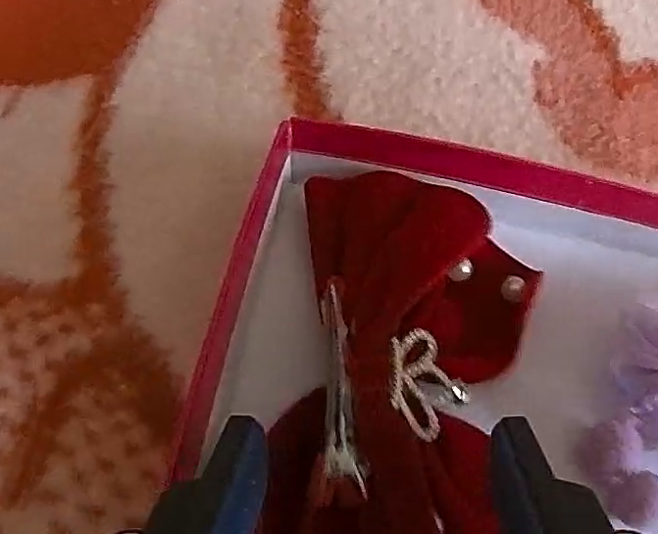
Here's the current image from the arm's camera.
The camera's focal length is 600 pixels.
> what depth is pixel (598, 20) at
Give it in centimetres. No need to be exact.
Depth: 24 cm.
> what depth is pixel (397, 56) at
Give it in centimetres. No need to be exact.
Depth: 22 cm.
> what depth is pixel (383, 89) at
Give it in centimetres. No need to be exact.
Depth: 22 cm.
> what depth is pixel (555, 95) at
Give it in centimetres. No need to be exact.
Depth: 22 cm.
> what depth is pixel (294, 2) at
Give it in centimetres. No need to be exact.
Depth: 23 cm.
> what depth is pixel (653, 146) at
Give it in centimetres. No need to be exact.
Depth: 22 cm.
